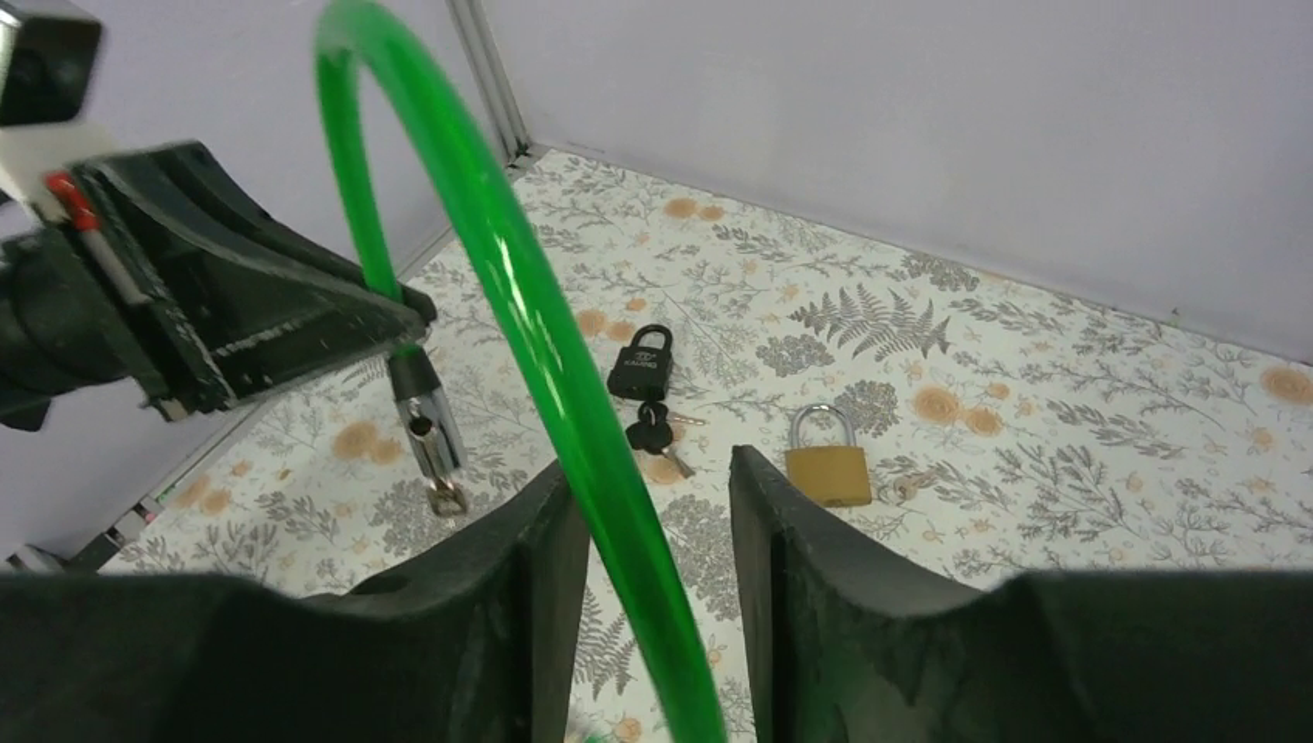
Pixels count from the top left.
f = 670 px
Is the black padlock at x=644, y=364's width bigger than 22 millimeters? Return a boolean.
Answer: true
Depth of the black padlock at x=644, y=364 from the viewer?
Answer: The camera sees the black padlock at x=644, y=364 at a depth of 64.5 centimeters.
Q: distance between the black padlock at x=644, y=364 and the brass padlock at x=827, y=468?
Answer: As the crow flies, the black padlock at x=644, y=364 to the brass padlock at x=827, y=468 is 19.7 centimeters.
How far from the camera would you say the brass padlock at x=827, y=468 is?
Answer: The brass padlock at x=827, y=468 lies at roughly 56.4 centimeters from the camera.
